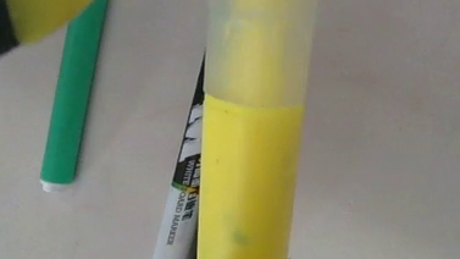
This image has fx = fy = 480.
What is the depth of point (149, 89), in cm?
22.0
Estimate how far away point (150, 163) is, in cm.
22.3
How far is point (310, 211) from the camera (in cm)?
19.2
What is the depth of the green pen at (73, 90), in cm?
21.8
